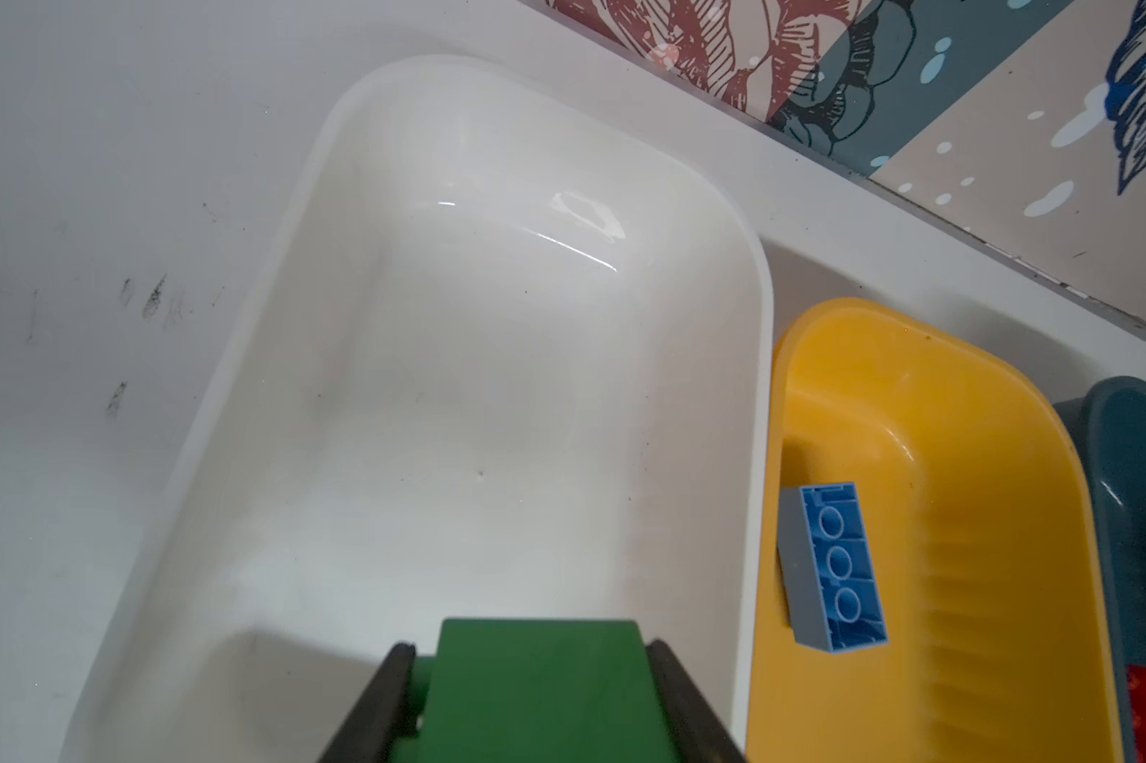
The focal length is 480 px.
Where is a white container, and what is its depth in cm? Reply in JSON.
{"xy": [479, 431], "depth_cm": 20.1}
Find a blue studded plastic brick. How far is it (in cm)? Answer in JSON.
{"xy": [823, 542], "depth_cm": 21.5}
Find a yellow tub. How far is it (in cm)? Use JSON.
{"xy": [956, 727], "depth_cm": 21.8}
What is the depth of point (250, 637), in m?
0.162
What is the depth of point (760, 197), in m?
0.284
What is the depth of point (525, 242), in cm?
22.5
